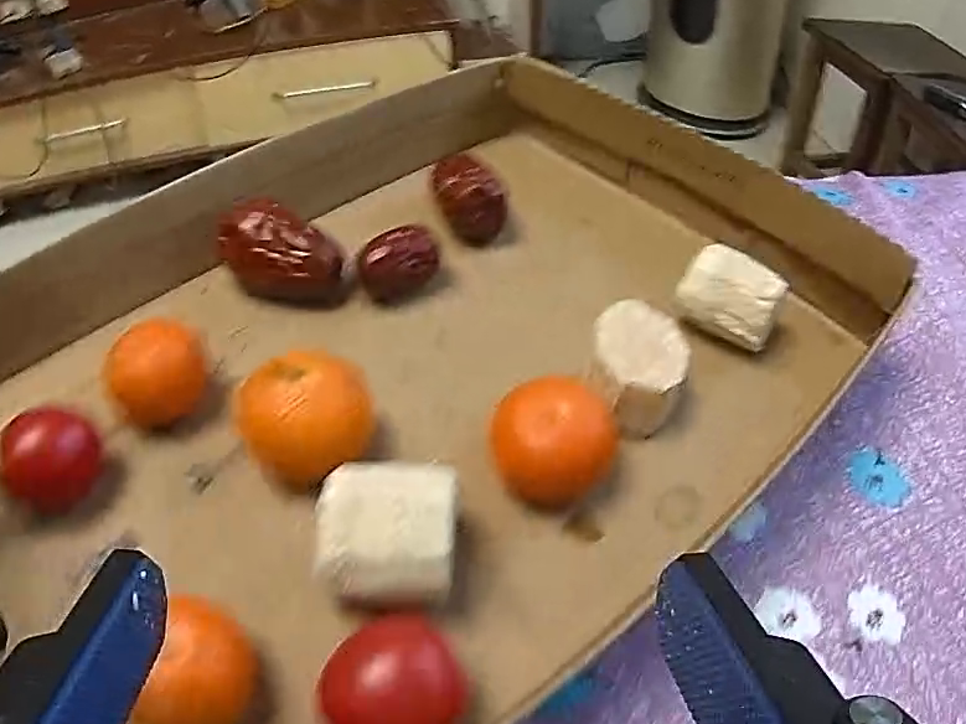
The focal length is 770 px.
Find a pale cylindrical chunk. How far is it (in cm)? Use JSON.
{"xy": [638, 345], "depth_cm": 21.2}
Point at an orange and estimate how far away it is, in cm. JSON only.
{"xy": [556, 440], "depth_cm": 18.9}
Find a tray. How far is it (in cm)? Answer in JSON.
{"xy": [618, 194], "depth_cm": 30.7}
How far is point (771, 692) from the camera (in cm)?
7.6
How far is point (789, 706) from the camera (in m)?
0.073
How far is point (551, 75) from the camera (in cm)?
31.0
